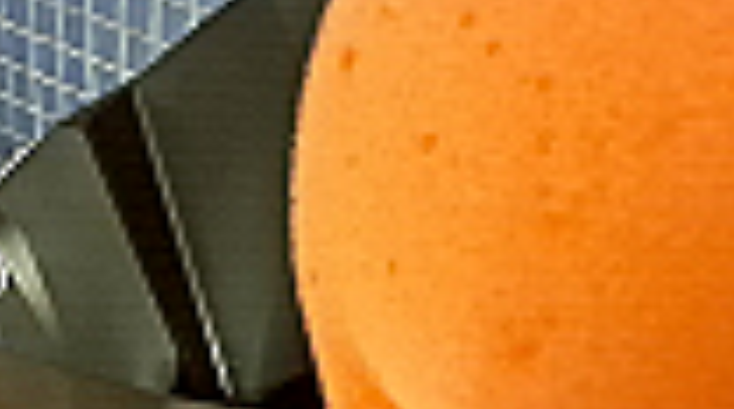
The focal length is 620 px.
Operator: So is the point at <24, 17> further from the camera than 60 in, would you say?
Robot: No
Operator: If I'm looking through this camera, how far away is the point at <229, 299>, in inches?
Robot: 17.5 in
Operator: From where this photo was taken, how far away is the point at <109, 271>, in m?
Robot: 0.461 m
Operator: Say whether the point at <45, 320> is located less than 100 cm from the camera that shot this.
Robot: Yes
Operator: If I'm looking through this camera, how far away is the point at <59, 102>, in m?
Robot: 0.867 m
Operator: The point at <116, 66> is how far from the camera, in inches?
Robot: 31.2 in
